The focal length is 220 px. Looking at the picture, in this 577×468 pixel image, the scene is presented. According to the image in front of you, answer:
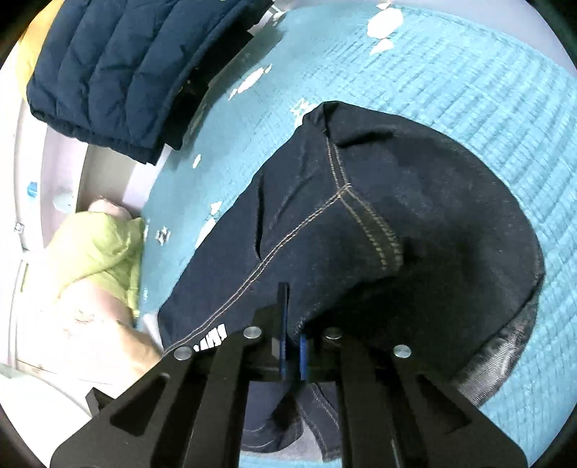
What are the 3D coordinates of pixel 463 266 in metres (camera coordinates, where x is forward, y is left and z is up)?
(0.144, -0.149, -0.027)

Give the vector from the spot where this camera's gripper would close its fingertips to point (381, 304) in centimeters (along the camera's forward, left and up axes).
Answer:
(4.7, -8.0, -2.4)

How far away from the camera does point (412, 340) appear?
157 millimetres

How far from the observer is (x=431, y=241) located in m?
0.166

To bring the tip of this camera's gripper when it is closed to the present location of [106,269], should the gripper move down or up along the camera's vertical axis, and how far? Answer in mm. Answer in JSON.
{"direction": "down", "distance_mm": 112}

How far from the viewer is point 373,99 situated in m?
0.226

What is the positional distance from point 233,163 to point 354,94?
0.908ft

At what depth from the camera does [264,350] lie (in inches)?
3.17

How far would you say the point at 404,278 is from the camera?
17.2 cm

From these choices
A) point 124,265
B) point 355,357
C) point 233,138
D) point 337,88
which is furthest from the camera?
point 124,265

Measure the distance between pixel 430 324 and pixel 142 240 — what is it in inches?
45.89

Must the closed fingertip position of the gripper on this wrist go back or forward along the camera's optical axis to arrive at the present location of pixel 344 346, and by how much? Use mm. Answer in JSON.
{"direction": "back", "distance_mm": 51}

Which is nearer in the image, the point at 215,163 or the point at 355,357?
the point at 355,357

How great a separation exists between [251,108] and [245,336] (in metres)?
0.496

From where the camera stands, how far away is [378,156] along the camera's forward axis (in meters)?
0.222

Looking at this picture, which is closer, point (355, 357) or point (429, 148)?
point (355, 357)

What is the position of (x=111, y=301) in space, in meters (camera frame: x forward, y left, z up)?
(0.712, 0.773, -0.291)

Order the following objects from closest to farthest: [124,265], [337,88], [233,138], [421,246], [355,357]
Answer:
1. [355,357]
2. [421,246]
3. [337,88]
4. [233,138]
5. [124,265]

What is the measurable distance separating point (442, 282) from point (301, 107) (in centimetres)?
31.9

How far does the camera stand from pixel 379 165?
0.219 metres

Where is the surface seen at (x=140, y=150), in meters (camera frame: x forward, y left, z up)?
(0.576, 0.487, 0.279)

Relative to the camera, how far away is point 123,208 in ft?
3.204

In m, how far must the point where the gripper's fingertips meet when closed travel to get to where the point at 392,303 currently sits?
0.104

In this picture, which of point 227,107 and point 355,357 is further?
point 227,107

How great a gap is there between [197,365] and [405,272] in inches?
6.74

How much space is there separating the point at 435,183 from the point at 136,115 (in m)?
0.715

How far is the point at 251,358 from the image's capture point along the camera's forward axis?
76 millimetres
